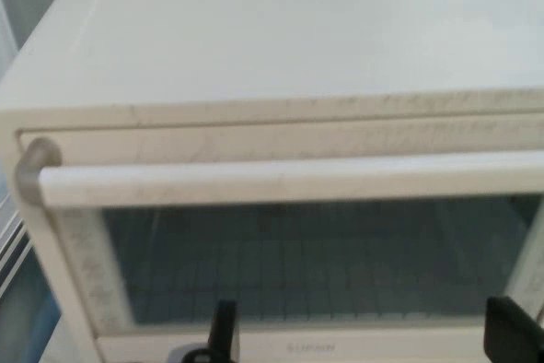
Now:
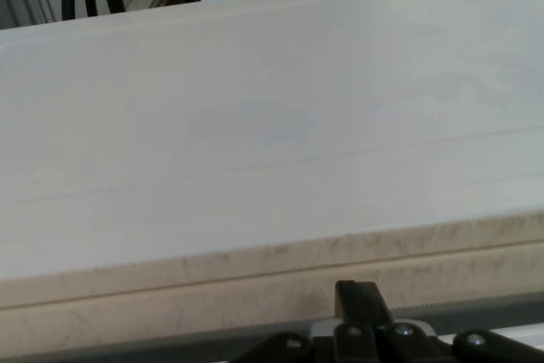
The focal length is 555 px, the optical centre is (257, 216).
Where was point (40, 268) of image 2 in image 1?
[191, 95]
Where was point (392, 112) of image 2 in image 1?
[430, 26]
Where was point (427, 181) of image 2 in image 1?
[451, 67]
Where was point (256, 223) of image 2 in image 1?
[334, 82]
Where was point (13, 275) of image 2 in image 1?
[174, 98]
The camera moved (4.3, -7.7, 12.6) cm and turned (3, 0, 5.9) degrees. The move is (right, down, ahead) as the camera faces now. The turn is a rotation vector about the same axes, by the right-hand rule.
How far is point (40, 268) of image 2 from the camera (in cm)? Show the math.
In image 1: (191, 95)
Lens distortion: small
Corrected for the turn = (191, 95) rotated by (-3, 0, -5.9) degrees = (181, 132)
Shift in x = 181 - 40 = 141 px
Pixels from centre = 181 - 257 = -76 px
Depth = (focal length * move right - pixels from centre * move ahead) / shift = (555 * 4.3 - (-76) * 12.6) / 141 = (2386.5 - (-957.6)) / 141 = 3344.1 / 141 = 23.7 cm
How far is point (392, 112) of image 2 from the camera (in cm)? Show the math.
In image 1: (430, 26)
Lens distortion: small
Corrected for the turn = (430, 26) rotated by (-3, 0, -5.9) degrees = (408, 42)
Shift in y = 42 - 112 = -70 px
Pixels from centre = 42 - 216 = -174 px
Depth = (focal length * move down - pixels from centre * move ahead) / shift = (555 * (-7.7) - (-174) * 12.6) / (-70) = (-4273.5 - (-2192.4)) / (-70) = -2081.1 / (-70) = 29.7 cm
